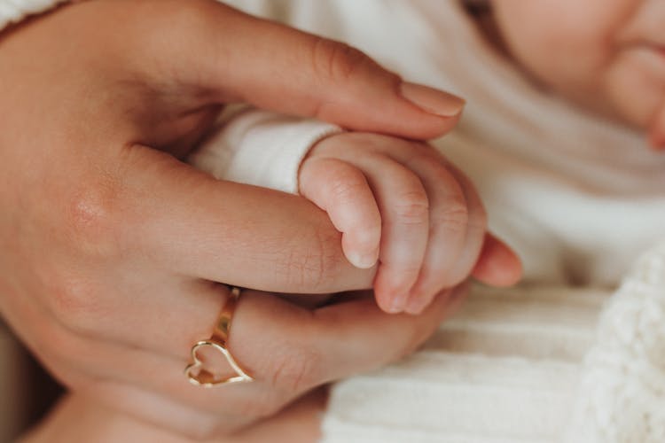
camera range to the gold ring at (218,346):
19.9 centimetres
